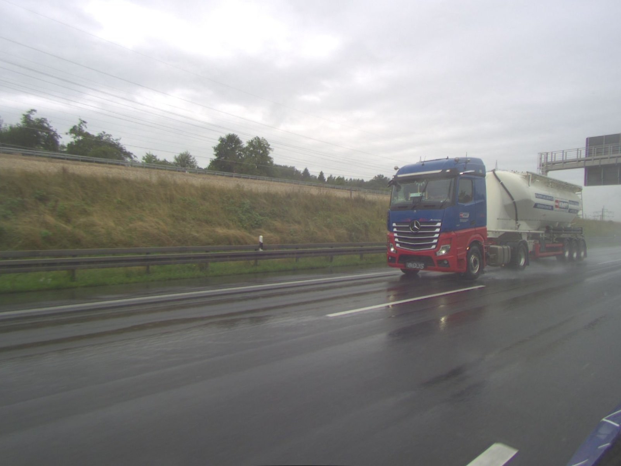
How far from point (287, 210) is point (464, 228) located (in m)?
12.9

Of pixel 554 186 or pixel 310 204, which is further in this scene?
pixel 310 204

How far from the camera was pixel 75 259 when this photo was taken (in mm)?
10302

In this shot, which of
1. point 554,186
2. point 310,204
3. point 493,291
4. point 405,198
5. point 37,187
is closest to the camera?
point 493,291

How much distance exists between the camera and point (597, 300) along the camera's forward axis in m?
8.28

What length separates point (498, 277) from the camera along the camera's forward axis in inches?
473

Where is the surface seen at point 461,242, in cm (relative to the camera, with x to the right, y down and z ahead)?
(441, 27, 1131)

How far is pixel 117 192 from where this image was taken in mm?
17207

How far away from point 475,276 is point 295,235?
991cm

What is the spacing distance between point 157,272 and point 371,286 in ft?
22.1

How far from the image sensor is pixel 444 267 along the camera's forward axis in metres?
11.5

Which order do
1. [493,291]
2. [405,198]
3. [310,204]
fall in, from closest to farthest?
[493,291] → [405,198] → [310,204]

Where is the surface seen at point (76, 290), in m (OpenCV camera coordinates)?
(-6.44, 1.52, 10.54)

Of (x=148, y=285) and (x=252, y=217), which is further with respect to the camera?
(x=252, y=217)

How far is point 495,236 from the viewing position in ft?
47.6

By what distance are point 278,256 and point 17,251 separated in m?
8.43

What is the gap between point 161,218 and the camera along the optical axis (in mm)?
16374

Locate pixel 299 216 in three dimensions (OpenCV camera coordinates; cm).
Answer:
(-62, -93, 2216)

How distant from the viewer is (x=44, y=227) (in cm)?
1324

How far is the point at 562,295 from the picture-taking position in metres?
8.73

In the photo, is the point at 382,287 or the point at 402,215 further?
the point at 402,215

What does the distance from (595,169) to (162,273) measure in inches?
1678

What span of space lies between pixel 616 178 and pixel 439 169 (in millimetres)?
35727
